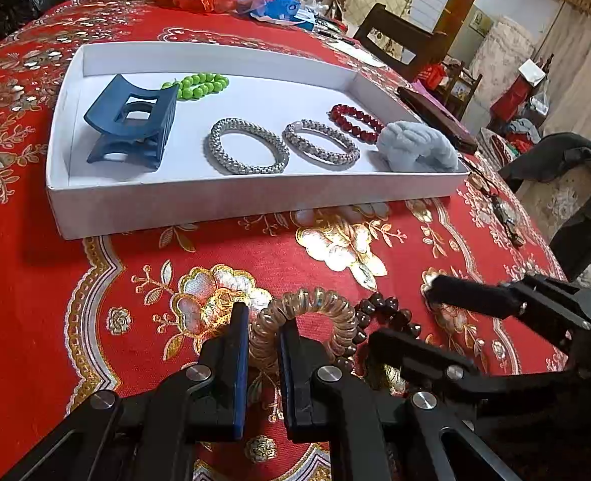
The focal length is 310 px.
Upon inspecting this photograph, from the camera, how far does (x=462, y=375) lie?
0.319ft

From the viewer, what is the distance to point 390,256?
19.5 centimetres

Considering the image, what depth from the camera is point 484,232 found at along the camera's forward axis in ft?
0.92

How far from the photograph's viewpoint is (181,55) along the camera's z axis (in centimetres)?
25.1

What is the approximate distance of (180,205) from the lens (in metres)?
0.14

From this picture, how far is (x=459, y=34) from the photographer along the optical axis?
2639 millimetres

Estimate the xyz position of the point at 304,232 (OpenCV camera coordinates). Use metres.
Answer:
(0.005, -0.004, 0.179)

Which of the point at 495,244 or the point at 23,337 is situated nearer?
the point at 23,337

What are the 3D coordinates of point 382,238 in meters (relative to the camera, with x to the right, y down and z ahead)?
(0.058, -0.001, 0.203)

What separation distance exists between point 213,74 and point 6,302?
283mm

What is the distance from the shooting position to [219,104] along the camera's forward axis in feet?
0.79

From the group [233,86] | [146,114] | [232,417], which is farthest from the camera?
[233,86]

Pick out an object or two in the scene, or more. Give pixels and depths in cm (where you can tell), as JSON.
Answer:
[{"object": "white tray", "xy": [214, 210], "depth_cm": 15.1}, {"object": "amber spiral hair tie", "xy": [303, 307]}]

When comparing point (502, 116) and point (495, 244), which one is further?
point (502, 116)

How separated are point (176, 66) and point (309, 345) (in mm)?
286

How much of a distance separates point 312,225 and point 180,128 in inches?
4.52

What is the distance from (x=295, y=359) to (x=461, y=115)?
3.76 metres

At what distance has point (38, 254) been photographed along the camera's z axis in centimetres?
10.7
